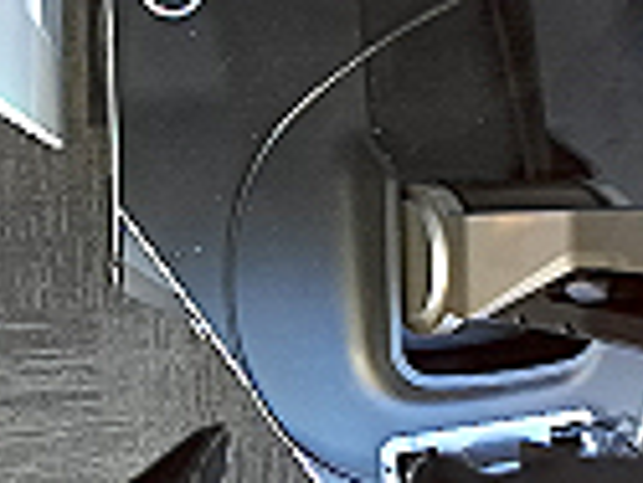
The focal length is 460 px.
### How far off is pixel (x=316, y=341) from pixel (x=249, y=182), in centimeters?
15.1 centimeters.

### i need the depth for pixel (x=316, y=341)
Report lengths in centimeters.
40.3 centimeters.

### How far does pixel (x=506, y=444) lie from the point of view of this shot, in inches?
17.7 inches.

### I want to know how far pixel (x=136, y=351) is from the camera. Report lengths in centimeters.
66.6 centimeters.

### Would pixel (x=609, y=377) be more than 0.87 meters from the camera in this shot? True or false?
False.

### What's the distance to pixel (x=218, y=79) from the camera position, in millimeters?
400 millimeters.

